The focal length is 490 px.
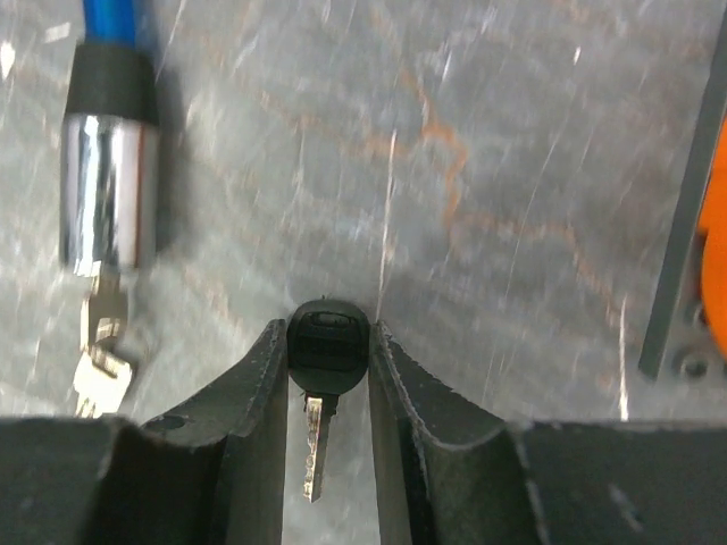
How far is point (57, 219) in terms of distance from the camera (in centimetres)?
14.7

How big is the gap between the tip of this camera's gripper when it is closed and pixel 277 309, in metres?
0.019

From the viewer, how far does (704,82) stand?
148 mm

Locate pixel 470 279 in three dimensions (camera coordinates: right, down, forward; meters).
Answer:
(0.033, 0.002, 0.156)

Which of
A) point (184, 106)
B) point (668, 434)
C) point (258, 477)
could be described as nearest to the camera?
point (668, 434)

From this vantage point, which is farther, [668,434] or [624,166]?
[624,166]

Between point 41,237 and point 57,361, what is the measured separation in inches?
1.61

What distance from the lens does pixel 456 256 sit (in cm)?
15.4

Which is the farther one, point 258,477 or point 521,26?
point 521,26

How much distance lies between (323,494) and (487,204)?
11.1cm

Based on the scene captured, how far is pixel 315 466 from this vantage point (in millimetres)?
153

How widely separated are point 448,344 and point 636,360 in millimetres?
62

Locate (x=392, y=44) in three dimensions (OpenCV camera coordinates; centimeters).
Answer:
(0.8, -6.6, 14.2)

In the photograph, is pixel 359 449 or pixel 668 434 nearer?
pixel 668 434

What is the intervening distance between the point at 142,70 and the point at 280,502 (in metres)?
0.113

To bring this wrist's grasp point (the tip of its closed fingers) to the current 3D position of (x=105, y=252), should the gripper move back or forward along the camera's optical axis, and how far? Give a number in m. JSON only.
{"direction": "back", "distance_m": 0.025}

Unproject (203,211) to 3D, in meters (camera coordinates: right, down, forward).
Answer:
(-0.049, -0.019, 0.148)

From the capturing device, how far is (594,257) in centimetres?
15.6

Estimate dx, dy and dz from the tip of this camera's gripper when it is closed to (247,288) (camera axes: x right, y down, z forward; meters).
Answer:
(-0.027, -0.012, 0.004)

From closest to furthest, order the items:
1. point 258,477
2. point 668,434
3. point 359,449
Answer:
point 668,434
point 258,477
point 359,449

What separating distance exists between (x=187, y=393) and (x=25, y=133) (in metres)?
0.095

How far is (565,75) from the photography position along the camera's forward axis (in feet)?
0.479

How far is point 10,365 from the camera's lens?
15.4 centimetres

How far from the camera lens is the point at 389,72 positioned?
0.144 meters

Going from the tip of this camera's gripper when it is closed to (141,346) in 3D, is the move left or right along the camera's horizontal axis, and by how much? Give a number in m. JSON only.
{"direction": "left", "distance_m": 0.062}

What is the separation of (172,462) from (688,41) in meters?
0.173

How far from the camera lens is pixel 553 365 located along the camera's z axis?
16.2 centimetres
